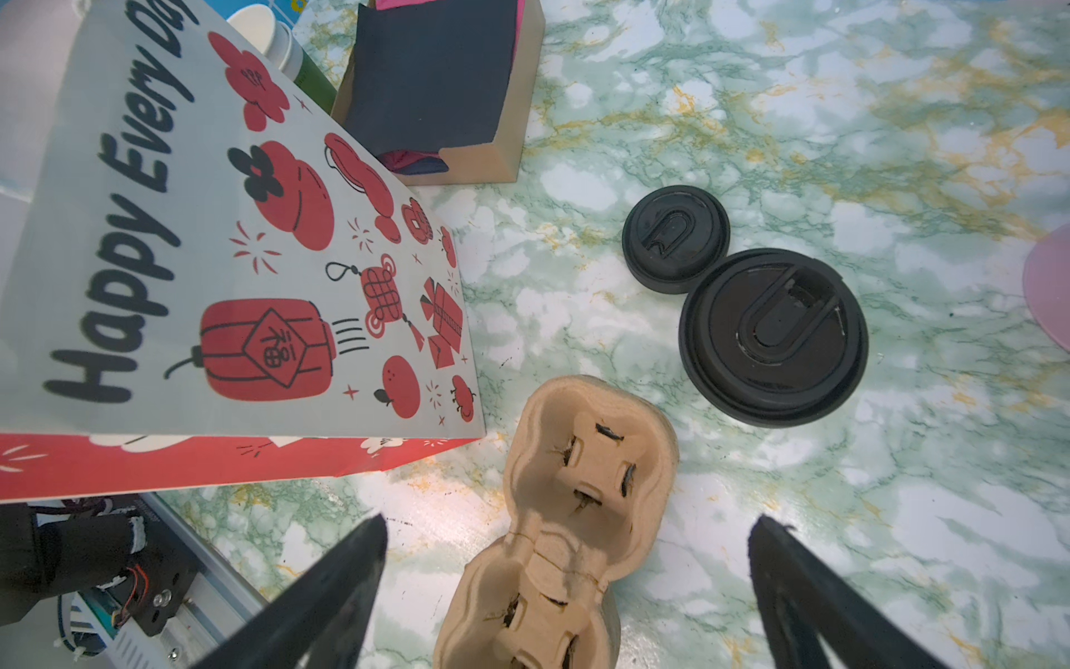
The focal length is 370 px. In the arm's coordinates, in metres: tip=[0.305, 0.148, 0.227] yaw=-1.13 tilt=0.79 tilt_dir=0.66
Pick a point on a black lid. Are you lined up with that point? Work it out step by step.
Black lid: at (774, 338)
Going straight down, the gripper lands at: (613, 486)
Gap right in the picture ≈ 0.088 m
Gap up in the picture ≈ 0.071 m
Picture right, in the arm's axes = (cos(yaw), sin(yaw)) = (cos(-1.13), sin(-1.13)) = (0.427, -0.904)
Picture up, in the arm's axes = (-sin(yaw), cos(yaw)) = (0.904, 0.427)
Move = gap right * picture right + gap up * picture up = 0.088 * (0.427, -0.904) + 0.071 * (0.904, 0.427) = (0.102, -0.049) m
New position = tip + move = (0.305, 0.148) + (0.102, -0.049) = (0.407, 0.099) m
Distance to move = sqrt(0.102^2 + (-0.049)^2) = 0.113 m
Lined up (within 0.02 m)? 0.113 >= 0.02, so no
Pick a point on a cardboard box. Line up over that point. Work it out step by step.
Cardboard box: at (485, 163)
Going straight down, the gripper lands at: (613, 486)
Gap right in the picture ≈ -0.115 m
Gap up in the picture ≈ 0.277 m
Picture right, in the arm's axes = (cos(yaw), sin(yaw)) = (cos(-1.13), sin(-1.13)) = (0.427, -0.904)
Picture up, in the arm's axes = (-sin(yaw), cos(yaw)) = (0.904, 0.427)
Move = gap right * picture right + gap up * picture up = -0.115 * (0.427, -0.904) + 0.277 * (0.904, 0.427) = (0.201, 0.222) m
New position = tip + move = (0.305, 0.148) + (0.201, 0.222) = (0.506, 0.370) m
Distance to move = sqrt(0.201^2 + 0.222^2) = 0.299 m
Already lined up (within 0.02 m)? 0.299 >= 0.02, so no
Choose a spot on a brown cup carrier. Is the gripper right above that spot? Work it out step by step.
Brown cup carrier: at (592, 454)
Going straight down, the gripper lands at: (613, 486)
Gap right in the picture ≈ -0.013 m
Gap up in the picture ≈ 0.021 m
Picture right, in the arm's axes = (cos(yaw), sin(yaw)) = (cos(-1.13), sin(-1.13)) = (0.427, -0.904)
Picture up, in the arm's axes = (-sin(yaw), cos(yaw)) = (0.904, 0.427)
Move = gap right * picture right + gap up * picture up = -0.013 * (0.427, -0.904) + 0.021 * (0.904, 0.427) = (0.013, 0.021) m
New position = tip + move = (0.305, 0.148) + (0.013, 0.021) = (0.318, 0.169) m
Distance to move = sqrt(0.013^2 + 0.021^2) = 0.025 m
Lined up (within 0.02 m)? 0.025 >= 0.02, so no
